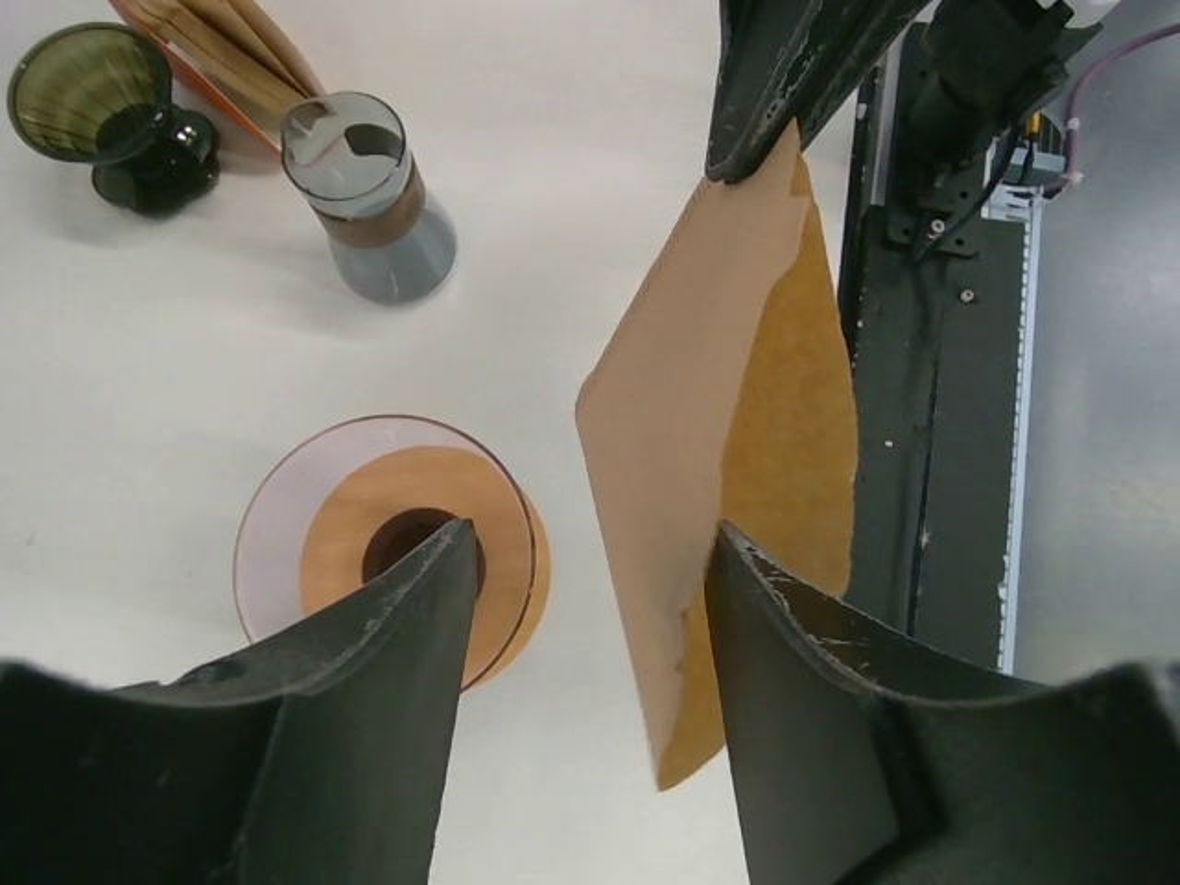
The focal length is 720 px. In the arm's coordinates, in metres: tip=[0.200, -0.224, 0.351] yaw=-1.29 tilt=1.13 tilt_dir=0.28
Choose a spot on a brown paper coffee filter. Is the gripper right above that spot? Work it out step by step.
Brown paper coffee filter: at (365, 489)
Where the gripper would land: (600, 601)
Gap right in the image ≈ -0.113 m
Gap up in the image ≈ 0.048 m
Image right, in the arm's axes = (cos(yaw), sin(yaw)) = (cos(-1.29), sin(-1.29)) = (0.277, -0.961)
Image up, in the arm's axes = (-sin(yaw), cos(yaw)) = (0.961, 0.277)
Move = gap right × image right + gap up × image up = -0.113 × (0.277, -0.961) + 0.048 × (0.961, 0.277) = (0.015, 0.122) m
Target = tip + move = (0.200, -0.224) + (0.015, 0.122) = (0.215, -0.102) m
Distance to move = √(0.015² + 0.122²) = 0.123 m
Lined up (within 0.02 m)? 0.123 ≥ 0.02, so no
